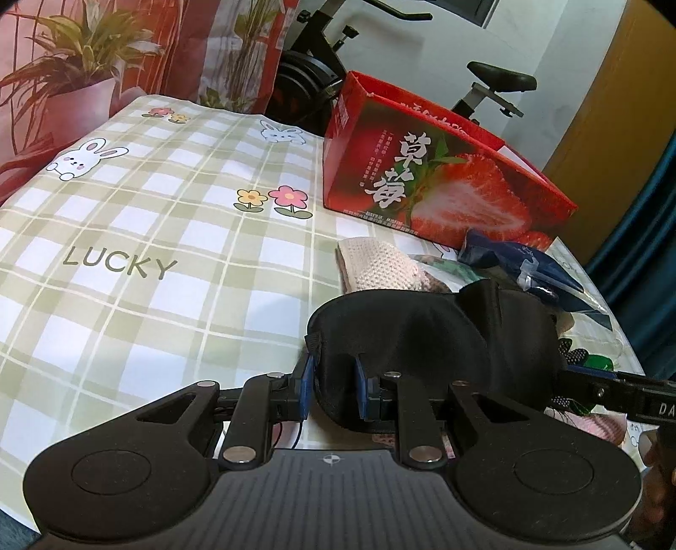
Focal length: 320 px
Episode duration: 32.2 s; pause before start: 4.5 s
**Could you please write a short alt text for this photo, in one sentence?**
A gripper reaches over a checked tablecloth toward a black item, with a red strawberry box behind it.

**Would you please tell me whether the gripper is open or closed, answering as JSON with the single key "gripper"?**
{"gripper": "open"}

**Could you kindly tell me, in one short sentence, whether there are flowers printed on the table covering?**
Yes, there are flowers printed on the table covering.

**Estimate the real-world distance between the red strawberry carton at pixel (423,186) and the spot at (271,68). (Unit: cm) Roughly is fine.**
82

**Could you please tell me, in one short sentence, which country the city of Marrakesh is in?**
Marrakesh is in Morocco.

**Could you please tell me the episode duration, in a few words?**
32.2 s

